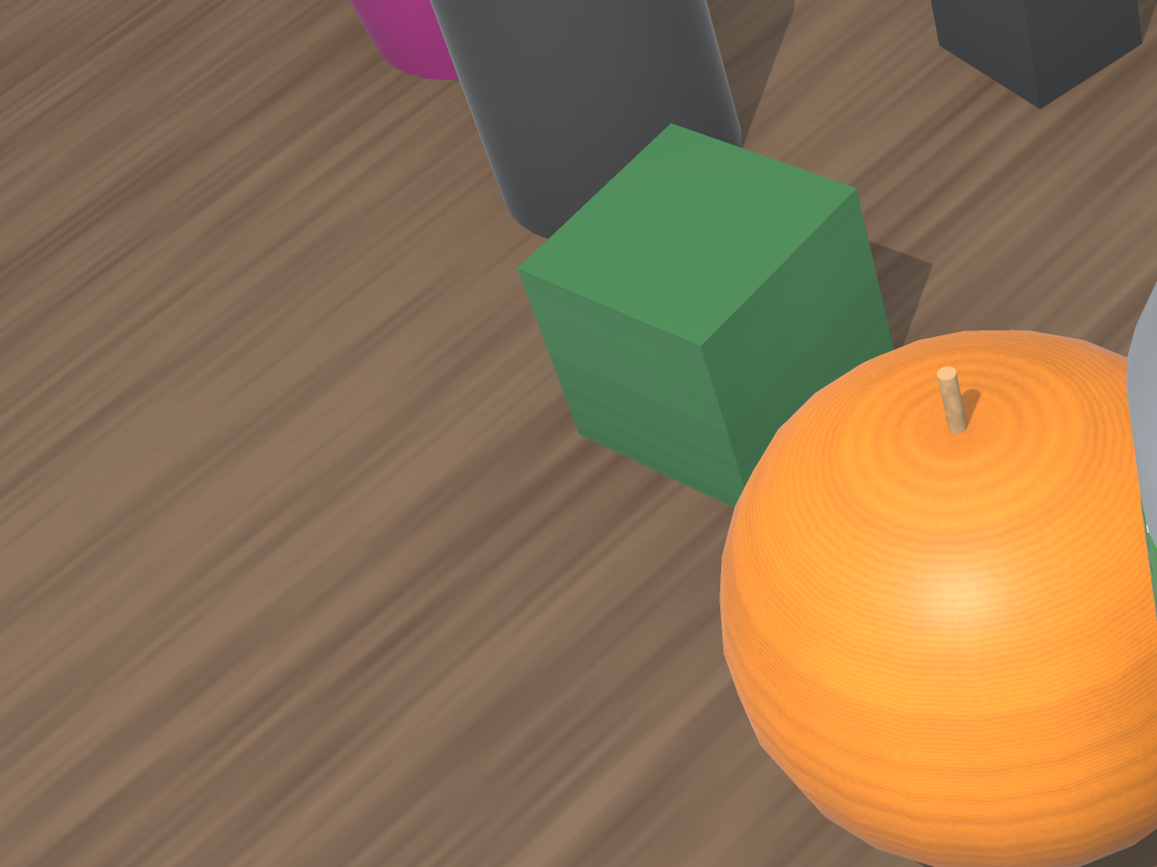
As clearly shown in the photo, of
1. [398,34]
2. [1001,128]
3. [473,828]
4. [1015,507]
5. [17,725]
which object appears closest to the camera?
[1015,507]

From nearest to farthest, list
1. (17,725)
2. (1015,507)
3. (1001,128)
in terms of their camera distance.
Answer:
(1015,507) → (17,725) → (1001,128)

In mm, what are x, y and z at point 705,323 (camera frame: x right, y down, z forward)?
(21, -18, 383)

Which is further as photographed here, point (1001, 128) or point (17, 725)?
point (1001, 128)

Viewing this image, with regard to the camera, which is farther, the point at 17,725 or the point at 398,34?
the point at 398,34

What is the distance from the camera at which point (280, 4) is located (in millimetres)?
562

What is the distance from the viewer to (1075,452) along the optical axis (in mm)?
306

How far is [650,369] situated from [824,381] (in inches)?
1.32

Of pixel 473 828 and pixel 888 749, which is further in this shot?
pixel 473 828

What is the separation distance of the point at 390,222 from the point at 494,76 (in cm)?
5.7

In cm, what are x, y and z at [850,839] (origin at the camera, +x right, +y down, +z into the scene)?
(4.1, 6.2, 35.8)

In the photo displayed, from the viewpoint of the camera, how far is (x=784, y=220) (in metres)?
0.396

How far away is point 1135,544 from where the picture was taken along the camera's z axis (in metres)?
0.301

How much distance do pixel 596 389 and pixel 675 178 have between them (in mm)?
40

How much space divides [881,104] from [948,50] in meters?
0.020

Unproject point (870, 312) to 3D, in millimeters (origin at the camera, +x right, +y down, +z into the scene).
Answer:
(51, -21, 413)

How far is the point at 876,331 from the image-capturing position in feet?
1.369

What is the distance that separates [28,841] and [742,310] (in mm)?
151

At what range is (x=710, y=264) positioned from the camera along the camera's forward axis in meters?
0.393

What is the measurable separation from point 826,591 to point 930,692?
19 mm

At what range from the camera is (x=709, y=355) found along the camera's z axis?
1.255ft

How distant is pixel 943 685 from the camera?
0.301 metres

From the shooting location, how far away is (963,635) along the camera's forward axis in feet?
0.983
